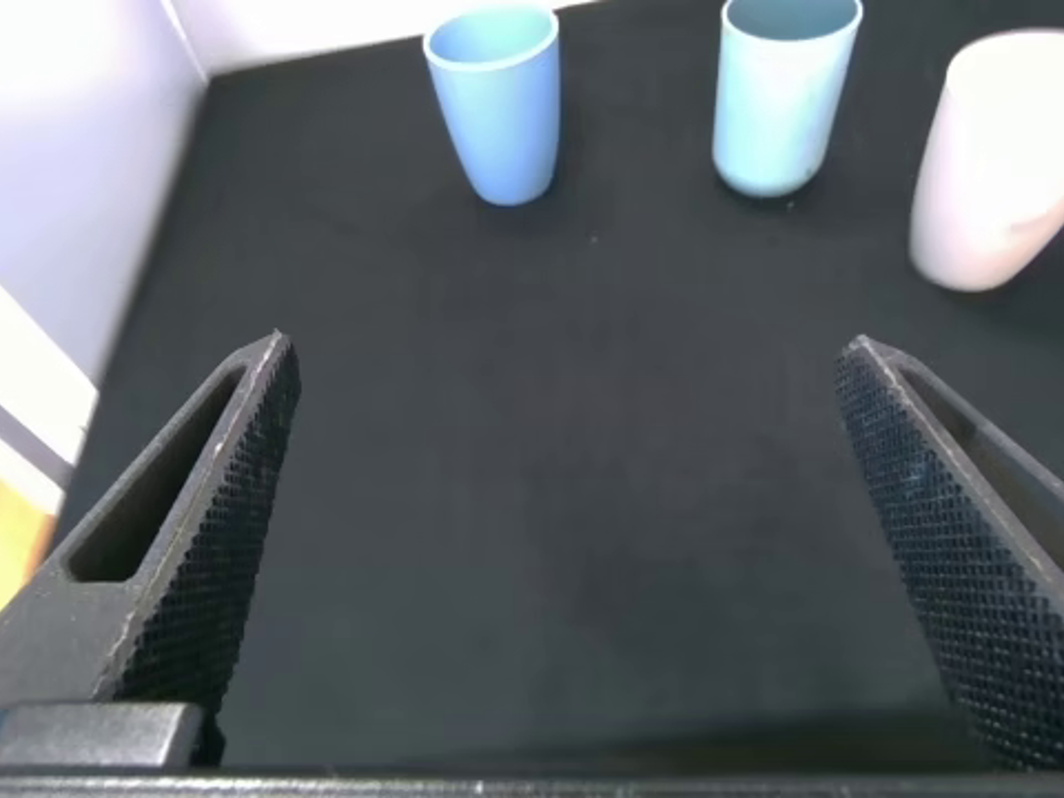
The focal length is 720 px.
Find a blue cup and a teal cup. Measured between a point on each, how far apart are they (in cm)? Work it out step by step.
Blue cup: at (495, 100), depth ~ 40.2 cm
Teal cup: at (783, 94), depth ~ 37.9 cm
Gap in the image plane ~ 15.4 cm
Depth gap = 40.2 - 37.9 = 2.3 cm
Total distance = sqrt(gap in the image plane**2 + depth gap**2) = sqrt(15.4**2 + 2.3**2) = 15.6 cm
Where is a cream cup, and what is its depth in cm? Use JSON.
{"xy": [1025, 156], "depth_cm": 30.9}
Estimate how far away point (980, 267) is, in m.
0.356
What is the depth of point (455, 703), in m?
0.282
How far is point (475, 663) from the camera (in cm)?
29.0
